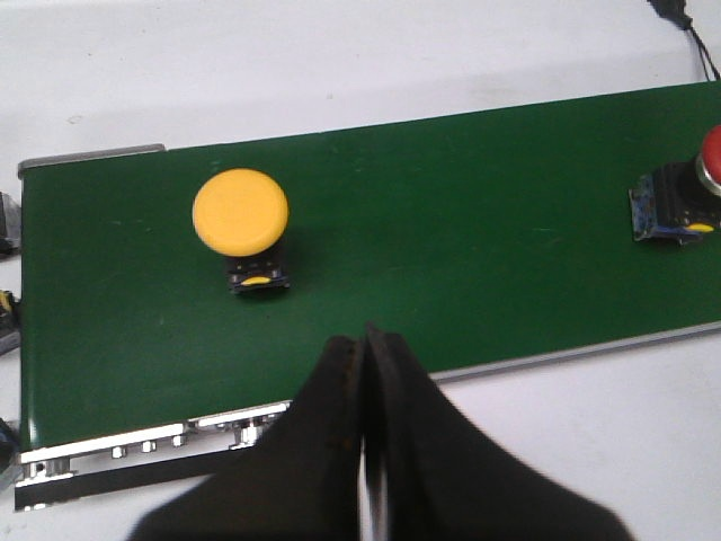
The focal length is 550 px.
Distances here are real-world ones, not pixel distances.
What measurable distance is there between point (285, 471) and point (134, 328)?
237 mm

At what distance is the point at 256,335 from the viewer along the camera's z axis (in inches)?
11.12

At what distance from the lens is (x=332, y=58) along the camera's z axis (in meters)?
0.43

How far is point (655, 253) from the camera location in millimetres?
314

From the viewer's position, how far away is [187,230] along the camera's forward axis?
29.8 cm

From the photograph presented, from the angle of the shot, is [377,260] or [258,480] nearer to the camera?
[258,480]

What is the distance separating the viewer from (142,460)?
0.29m

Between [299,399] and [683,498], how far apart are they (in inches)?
13.65

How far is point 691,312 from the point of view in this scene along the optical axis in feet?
1.00

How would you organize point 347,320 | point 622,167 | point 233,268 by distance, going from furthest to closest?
point 622,167
point 347,320
point 233,268

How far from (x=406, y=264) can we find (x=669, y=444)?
0.684 feet

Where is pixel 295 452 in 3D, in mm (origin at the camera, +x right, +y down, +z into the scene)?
(-9, 27, 72)

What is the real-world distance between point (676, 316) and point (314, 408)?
11.06 inches

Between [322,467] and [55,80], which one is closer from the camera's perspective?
[322,467]

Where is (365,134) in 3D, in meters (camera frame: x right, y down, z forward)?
(0.002, -0.065, 0.325)

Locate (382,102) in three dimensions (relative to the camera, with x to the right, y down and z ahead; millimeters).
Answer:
(16, -108, 416)

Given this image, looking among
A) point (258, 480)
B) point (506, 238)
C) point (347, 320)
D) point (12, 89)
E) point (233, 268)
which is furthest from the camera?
point (12, 89)

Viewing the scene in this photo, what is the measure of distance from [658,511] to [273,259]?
277mm

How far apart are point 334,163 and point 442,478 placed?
26.4 cm

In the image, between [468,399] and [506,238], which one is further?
[468,399]

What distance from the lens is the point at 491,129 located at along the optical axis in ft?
1.09

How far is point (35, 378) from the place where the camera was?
26.8 centimetres

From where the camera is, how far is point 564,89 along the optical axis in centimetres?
43.2
